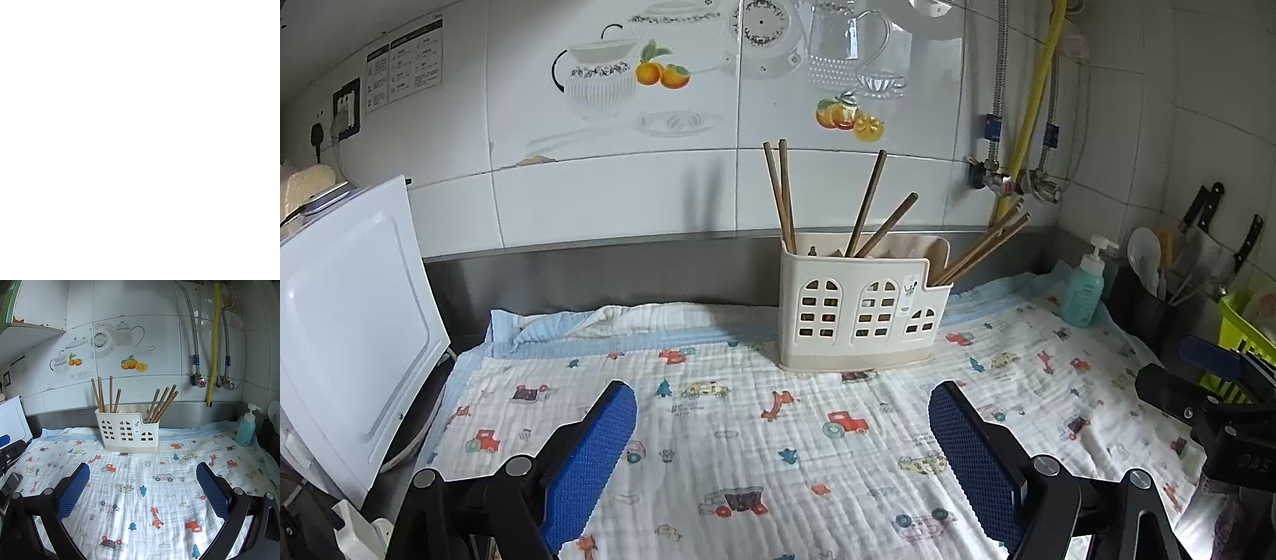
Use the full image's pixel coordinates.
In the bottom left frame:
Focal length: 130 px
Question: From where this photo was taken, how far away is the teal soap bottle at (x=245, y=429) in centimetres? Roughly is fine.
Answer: 37

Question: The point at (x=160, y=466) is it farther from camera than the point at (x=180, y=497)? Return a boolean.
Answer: true

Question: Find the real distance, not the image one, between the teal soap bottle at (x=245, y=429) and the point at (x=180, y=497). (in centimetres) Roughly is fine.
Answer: 34

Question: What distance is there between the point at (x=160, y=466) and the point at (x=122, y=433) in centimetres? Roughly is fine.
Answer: 15

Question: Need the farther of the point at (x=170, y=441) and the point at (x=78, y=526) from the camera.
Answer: point at (x=170, y=441)

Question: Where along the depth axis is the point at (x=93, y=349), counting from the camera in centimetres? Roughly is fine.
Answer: 44

